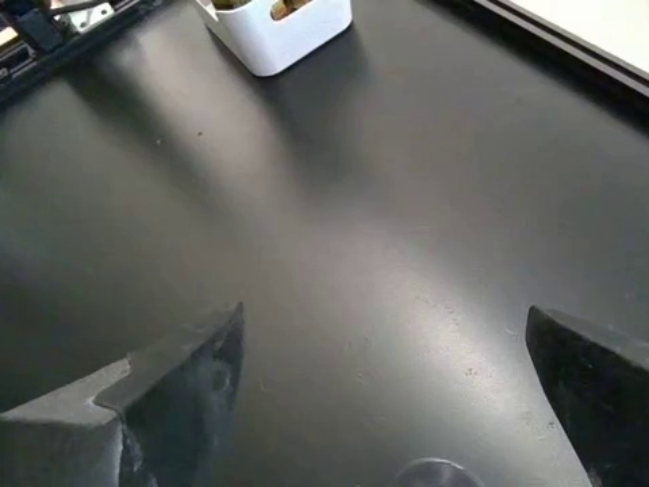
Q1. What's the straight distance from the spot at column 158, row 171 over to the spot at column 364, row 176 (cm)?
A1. 20.8

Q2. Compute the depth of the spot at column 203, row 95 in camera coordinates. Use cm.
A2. 47.6

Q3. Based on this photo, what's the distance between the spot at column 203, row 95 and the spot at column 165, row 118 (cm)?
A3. 4.7

